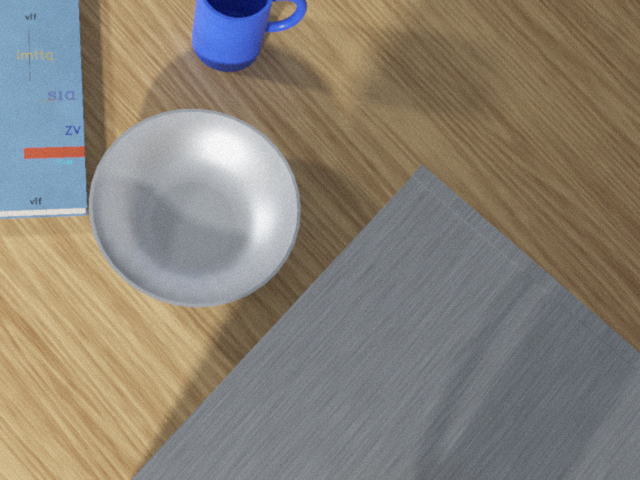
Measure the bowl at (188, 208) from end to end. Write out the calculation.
Actual span ≈ 18.4 cm
Edge pixels: (89, 208), (300, 208)
Apparent span = 300 − 89 = 211 px
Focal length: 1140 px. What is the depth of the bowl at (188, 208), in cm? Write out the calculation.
Distance from the camera = focal length × actual span ÷ apparent span = 1140 × 18.4 ÷ 211 = 99.4 cm
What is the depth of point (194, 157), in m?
1.050
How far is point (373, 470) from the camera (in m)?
0.720
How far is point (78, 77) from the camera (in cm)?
104.5
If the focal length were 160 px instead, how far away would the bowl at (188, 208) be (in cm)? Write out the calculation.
Distance from the camera = focal length × actual span ÷ apparent span = 160 × 18.4 ÷ 211 = 14.0 cm
